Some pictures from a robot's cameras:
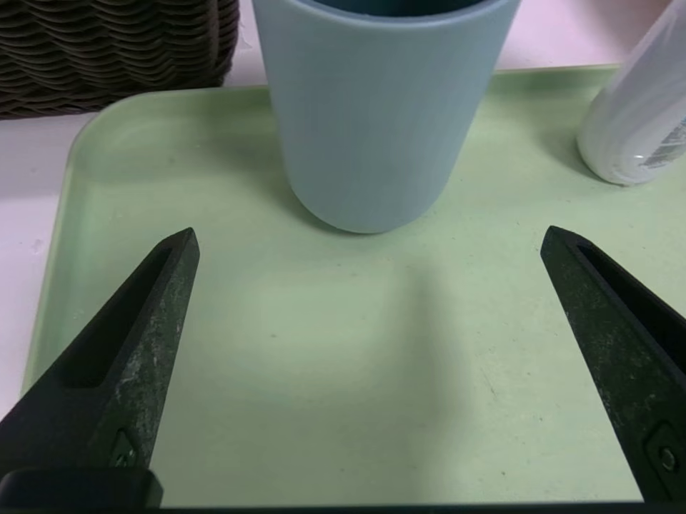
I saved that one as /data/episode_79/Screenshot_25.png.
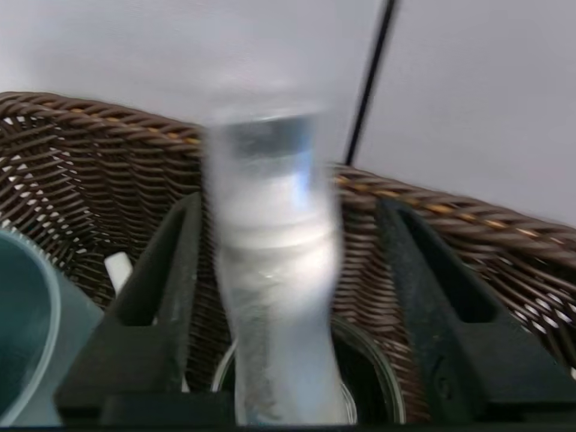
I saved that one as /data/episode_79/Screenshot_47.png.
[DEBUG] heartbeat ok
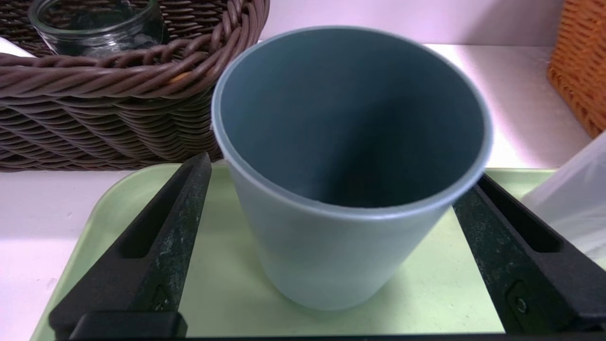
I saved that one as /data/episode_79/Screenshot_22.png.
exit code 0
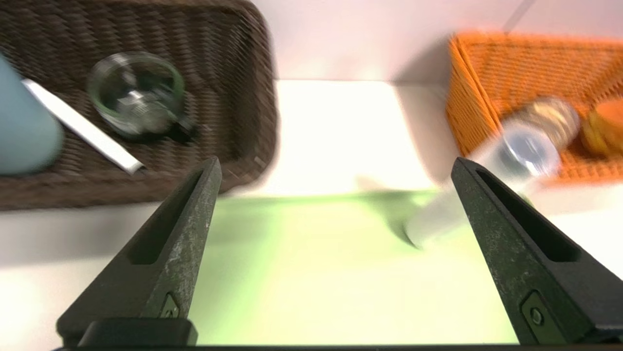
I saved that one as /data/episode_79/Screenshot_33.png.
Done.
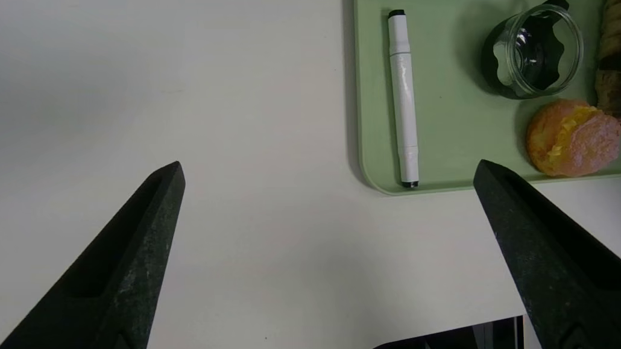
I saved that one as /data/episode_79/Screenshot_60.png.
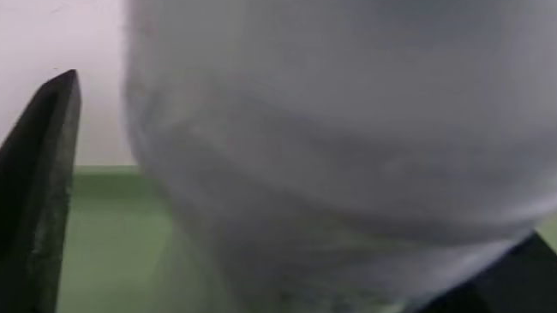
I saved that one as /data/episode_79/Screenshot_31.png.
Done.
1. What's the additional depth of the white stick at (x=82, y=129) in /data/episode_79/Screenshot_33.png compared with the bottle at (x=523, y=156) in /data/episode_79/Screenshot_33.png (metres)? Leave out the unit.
0.109
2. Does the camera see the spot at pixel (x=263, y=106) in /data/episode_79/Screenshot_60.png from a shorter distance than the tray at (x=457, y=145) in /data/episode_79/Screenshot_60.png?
yes
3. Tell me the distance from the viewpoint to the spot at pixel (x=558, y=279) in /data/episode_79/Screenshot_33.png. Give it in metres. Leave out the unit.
0.068
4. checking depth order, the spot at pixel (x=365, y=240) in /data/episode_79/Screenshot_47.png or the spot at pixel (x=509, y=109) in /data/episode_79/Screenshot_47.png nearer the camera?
spot at pixel (x=509, y=109) in /data/episode_79/Screenshot_47.png
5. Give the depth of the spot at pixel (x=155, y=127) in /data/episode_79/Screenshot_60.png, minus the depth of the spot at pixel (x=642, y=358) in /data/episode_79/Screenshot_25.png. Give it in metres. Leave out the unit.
0.219
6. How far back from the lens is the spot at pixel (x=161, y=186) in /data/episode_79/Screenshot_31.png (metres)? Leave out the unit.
0.164
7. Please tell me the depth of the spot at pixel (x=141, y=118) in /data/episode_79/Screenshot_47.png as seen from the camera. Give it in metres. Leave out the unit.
0.181
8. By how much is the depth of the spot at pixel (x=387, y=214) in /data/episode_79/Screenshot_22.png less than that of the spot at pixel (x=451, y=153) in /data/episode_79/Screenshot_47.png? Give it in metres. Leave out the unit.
0.115
